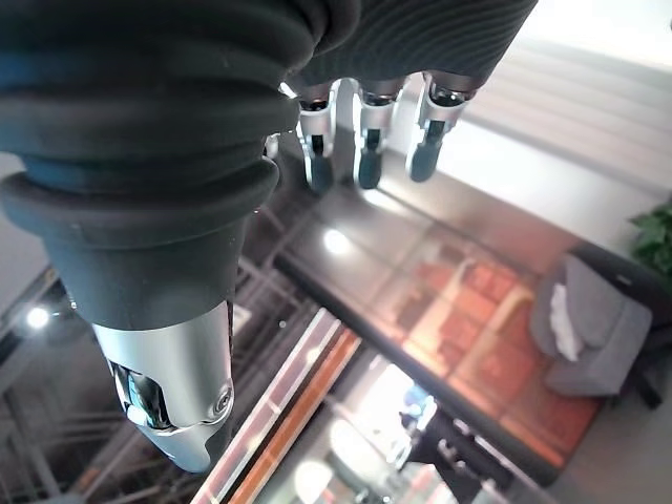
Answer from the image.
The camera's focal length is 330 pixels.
> The spot at pixel (x=364, y=50) — depth? Reply in plain English.
The distance from the camera to the spot at pixel (x=364, y=50) is 3.1 inches.
> As seen in the photo, which lies farther from the camera: the spot at pixel (x=46, y=128) or the spot at pixel (x=374, y=49)? Reply in plain English.
When the spot at pixel (x=46, y=128) and the spot at pixel (x=374, y=49) are compared by camera distance, the farther is the spot at pixel (x=374, y=49).
> Is it the case that the spot at pixel (x=112, y=78) is closer to the camera than the spot at pixel (x=424, y=16)? True or false?
true
> Determine whether the spot at pixel (x=114, y=309) is positioned at a distance of less than 1 inch from the camera. True or false?
false
